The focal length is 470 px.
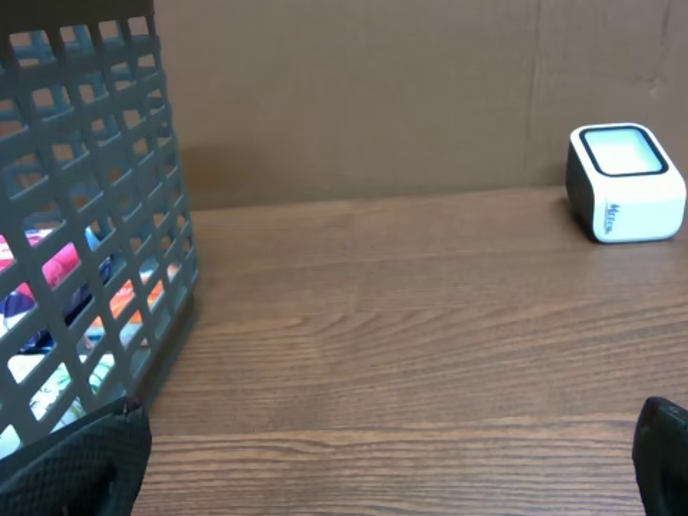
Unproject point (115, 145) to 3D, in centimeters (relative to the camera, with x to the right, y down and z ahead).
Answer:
(-13.4, -6.6, 28.5)

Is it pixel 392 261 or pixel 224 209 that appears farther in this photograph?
pixel 224 209

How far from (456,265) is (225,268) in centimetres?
24.4

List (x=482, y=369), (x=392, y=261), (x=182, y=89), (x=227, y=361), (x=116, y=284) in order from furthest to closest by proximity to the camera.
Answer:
(x=182, y=89), (x=392, y=261), (x=227, y=361), (x=482, y=369), (x=116, y=284)

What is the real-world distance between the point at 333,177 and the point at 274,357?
0.325m

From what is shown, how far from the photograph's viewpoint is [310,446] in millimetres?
297

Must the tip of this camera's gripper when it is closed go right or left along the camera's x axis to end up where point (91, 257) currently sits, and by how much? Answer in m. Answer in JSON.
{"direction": "left", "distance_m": 0.142}

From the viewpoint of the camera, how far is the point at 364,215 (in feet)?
1.924

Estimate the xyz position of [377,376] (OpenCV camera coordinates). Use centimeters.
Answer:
(2.5, 8.7, 34.3)

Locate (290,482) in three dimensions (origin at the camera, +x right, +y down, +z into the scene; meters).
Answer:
(-0.031, 0.133, 0.277)

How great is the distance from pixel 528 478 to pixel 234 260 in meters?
0.371

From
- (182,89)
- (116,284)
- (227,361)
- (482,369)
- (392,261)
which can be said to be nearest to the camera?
(116,284)

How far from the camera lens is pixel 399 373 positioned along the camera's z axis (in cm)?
34.2

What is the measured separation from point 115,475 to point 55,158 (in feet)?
0.627

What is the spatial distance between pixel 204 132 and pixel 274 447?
0.458 meters

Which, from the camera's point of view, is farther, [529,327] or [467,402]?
[529,327]

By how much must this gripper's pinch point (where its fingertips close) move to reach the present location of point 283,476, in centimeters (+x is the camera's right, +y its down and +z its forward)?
(-4.3, 9.7, 18.7)

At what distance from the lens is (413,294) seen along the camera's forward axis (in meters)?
0.427

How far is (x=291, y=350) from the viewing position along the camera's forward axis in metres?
0.381

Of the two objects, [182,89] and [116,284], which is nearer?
[116,284]

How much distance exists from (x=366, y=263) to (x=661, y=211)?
297mm

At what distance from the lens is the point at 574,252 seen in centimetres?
45.2

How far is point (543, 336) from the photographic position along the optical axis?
1.164 ft

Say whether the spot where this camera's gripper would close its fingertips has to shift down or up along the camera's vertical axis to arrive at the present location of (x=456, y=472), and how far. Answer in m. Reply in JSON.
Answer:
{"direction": "down", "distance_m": 0.091}

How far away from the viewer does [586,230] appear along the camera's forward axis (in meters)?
0.489

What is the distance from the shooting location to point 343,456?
0.942ft

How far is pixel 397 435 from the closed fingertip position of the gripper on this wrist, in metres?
0.217
